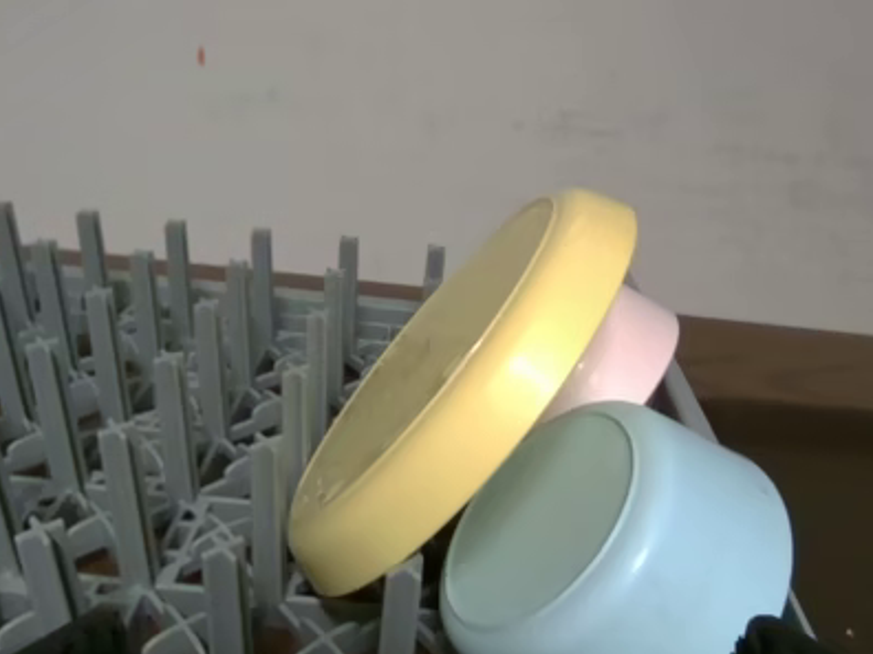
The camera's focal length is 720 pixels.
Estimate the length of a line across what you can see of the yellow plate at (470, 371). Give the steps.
Actual size ≈ 15.7 cm
Edges: (305, 571), (614, 201)
Size in pixels = √((614 − 305)² + (571 − 201)²) = 482 px
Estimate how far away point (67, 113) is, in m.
0.56
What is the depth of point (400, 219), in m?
0.58
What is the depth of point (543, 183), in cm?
56.6
